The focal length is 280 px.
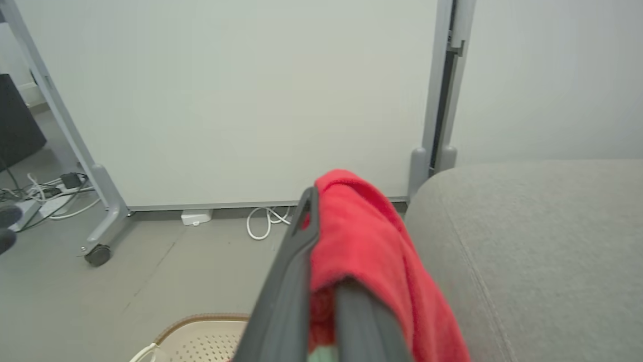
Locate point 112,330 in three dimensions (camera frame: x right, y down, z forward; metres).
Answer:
(-0.487, 0.348, 0.617)

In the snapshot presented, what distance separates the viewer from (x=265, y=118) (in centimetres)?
71.7

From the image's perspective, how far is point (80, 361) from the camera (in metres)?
0.56

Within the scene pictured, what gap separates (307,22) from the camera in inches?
23.32

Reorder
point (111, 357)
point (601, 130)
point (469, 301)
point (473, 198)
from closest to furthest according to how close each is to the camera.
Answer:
1. point (469, 301)
2. point (473, 198)
3. point (111, 357)
4. point (601, 130)

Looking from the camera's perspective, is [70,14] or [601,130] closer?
[70,14]

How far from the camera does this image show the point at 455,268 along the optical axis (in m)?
0.31

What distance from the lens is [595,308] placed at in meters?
0.21

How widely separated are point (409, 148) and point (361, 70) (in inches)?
9.81

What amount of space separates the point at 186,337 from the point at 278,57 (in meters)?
0.60

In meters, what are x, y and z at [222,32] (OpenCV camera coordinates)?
(-0.224, -0.335, 0.610)

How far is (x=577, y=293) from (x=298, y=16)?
644mm

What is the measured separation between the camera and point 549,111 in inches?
25.82

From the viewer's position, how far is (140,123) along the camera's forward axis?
741 mm

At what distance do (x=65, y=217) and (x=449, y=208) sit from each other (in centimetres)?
133.7

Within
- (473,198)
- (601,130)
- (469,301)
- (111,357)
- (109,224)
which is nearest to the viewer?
(469,301)

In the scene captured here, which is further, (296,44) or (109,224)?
(109,224)

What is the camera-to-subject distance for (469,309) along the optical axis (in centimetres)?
26.2

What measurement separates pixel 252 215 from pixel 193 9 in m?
0.60

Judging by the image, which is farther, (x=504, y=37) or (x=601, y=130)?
(x=601, y=130)

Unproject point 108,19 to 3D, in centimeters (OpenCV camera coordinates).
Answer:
(-48.6, -36.9, 60.4)

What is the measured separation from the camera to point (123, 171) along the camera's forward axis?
0.83 metres

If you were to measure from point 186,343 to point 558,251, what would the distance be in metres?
0.56
